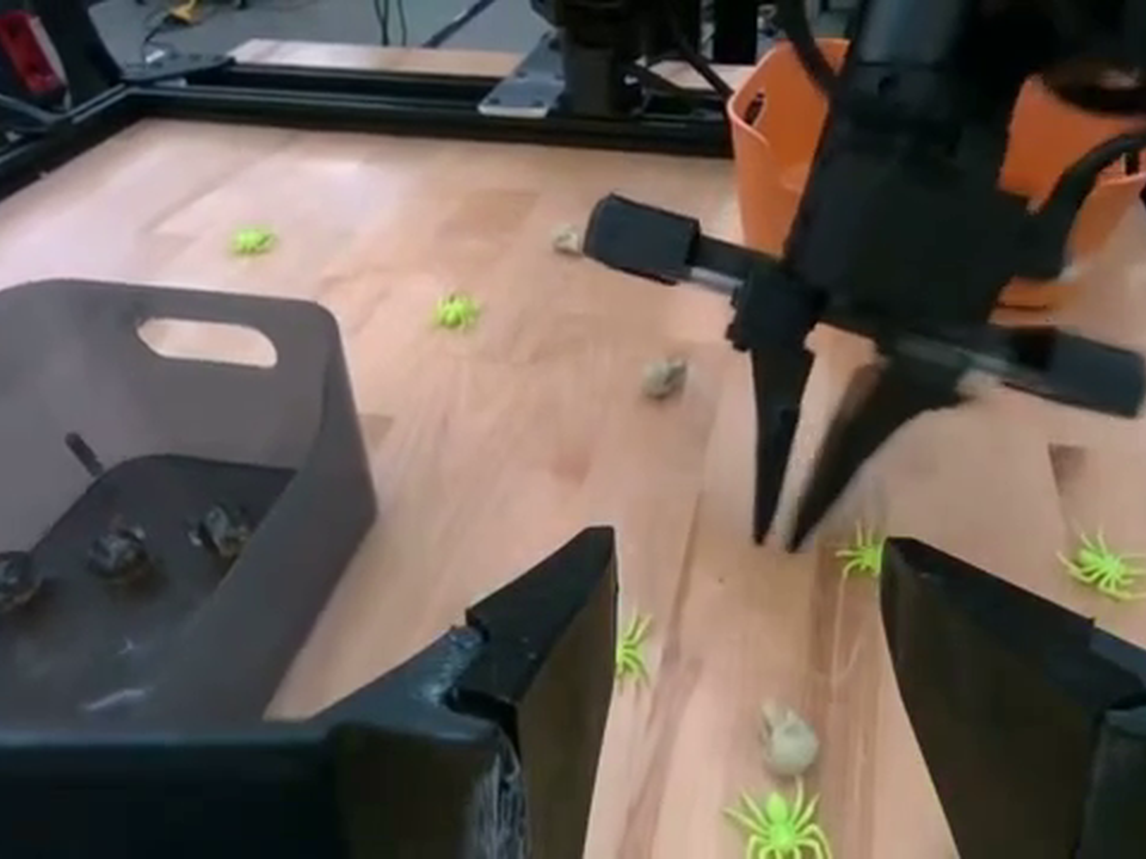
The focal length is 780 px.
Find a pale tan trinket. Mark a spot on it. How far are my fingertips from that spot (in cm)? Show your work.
Where the fingertips would meet: pixel (739, 573), depth ≈ 11.0 cm
Pale tan trinket: pixel (789, 740), depth ≈ 23.6 cm
Forward = object depth − fingertip depth = 23.6 − 11.0 = 12.6 cm
Right of the fingertips ≈ 2.7 cm
Down from the fingertips ≈ 7.4 cm
Distance = √(forward² + right² + down²) = √(12.6² + 2.7² + 7.4²) = 14.9 cm
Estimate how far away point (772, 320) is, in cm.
24.6
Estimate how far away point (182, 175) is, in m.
0.529
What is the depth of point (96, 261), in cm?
44.9
